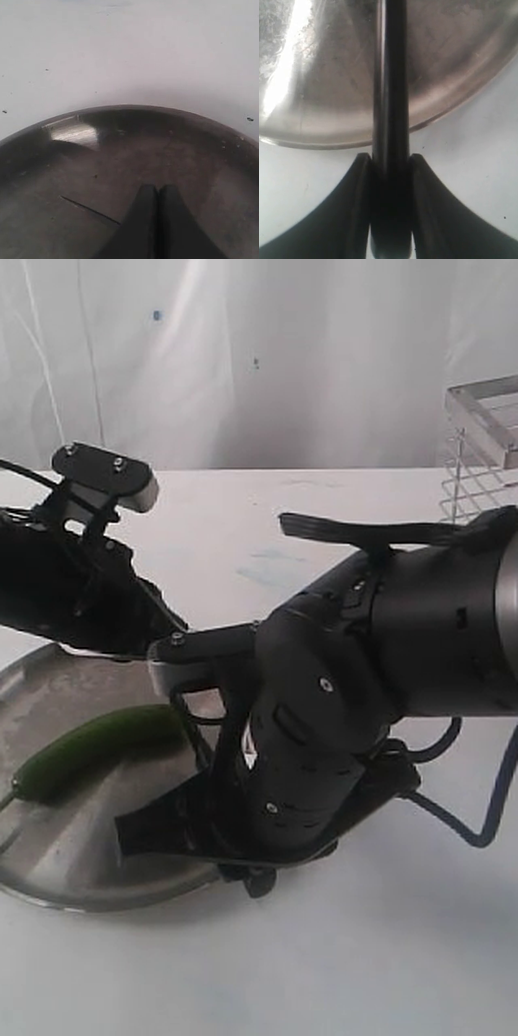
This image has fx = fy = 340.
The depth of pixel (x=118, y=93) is 24.5 centimetres.
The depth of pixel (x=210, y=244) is 7.9 centimetres.
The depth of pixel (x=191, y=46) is 26.6 centimetres.
